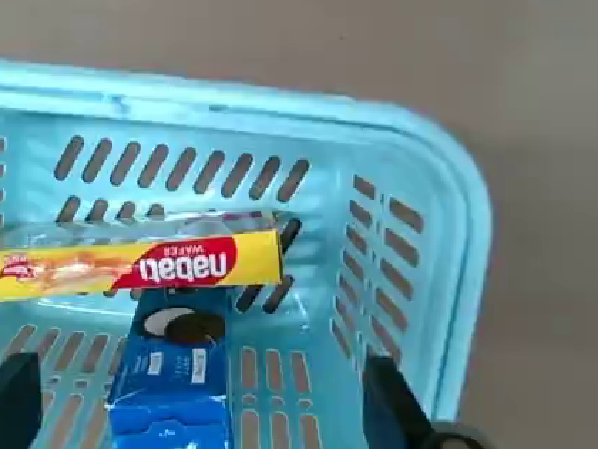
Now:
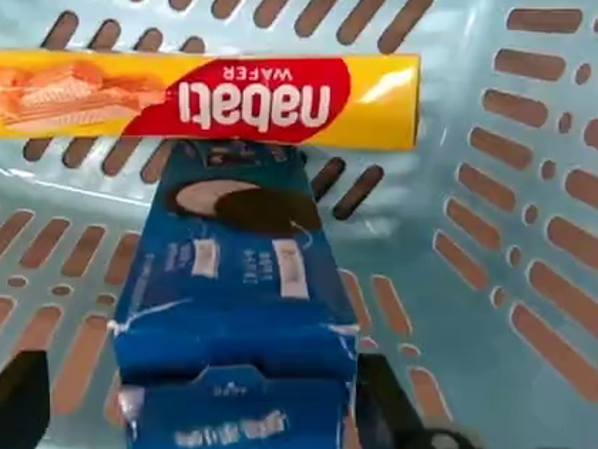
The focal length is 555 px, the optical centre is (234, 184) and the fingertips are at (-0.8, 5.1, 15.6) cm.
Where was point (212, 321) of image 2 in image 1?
[154, 399]
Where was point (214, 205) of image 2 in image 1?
[164, 329]
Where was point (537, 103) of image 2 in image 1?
[364, 240]
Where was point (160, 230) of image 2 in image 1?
[133, 347]
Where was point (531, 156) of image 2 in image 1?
[364, 274]
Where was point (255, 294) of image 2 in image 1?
[177, 383]
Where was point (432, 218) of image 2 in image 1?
[329, 309]
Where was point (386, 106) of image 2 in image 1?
[260, 261]
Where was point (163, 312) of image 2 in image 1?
[131, 397]
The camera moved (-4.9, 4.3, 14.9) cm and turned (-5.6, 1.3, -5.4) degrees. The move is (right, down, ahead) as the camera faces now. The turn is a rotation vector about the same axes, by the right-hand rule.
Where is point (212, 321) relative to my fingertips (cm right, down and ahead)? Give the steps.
Match in image 1: (154, 399)
Lens distortion: small
Corrected for the turn = (154, 399) rotated by (5.6, -1.3, 5.4) degrees = (127, 331)
Disparity in x = 127 − 212 = -85 px
Pixels from centre = 127 − 234 = -107 px
Depth = (focal length × move right − pixels from centre × move ahead) ÷ disparity = (555 × (-4.9) − (-107) × 14.9) ÷ (-85) = (-2719.5 − (-1594.3)) ÷ (-85) = -1125.2 ÷ (-85) = 13.2 cm
Right of the camera = (x − centre x) × depth ÷ focal length = (212 − 234) × 13.2 ÷ 555 = -0.5 cm
Down from the camera = (y − centre y) × depth ÷ focal length = (321 − 184) × 13.2 ÷ 555 = 3.3 cm
Offset = (right, down, depth) − fingertips = (-0.5, 3.3, 13.2) − (-0.8, 5.1, 15.6) = (0.3, -1.8, -2.4) cm
Is that point where the fingertips would close? no
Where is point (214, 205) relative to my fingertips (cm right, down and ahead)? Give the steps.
Match in image 1: (164, 329)
Lens distortion: small
Corrected for the turn = (164, 329) rotated by (5.6, -1.3, 5.4) degrees = (142, 265)
Disparity in x = 142 − 214 = -72 px
Pixels from centre = 142 − 234 = -92 px
Depth = (focal length × move right − pixels from centre × move ahead) ÷ disparity = (555 × (-4.9) − (-92) × 14.9) ÷ (-72) = (-2719.5 − (-1370.8)) ÷ (-72) = -1348.7 ÷ (-72) = 18.7 cm
Right of the camera = (x − centre x) × depth ÷ focal length = (214 − 234) × 18.7 ÷ 555 = -0.7 cm
Down from the camera = (y − centre y) × depth ÷ focal length = (205 − 184) × 18.7 ÷ 555 = 0.7 cm
Offset = (right, down, depth) − fingertips = (-0.7, 0.7, 18.7) − (-0.8, 5.1, 15.6) = (0.1, -4.4, 3.1) cm
Is that point where the fingertips would close? no
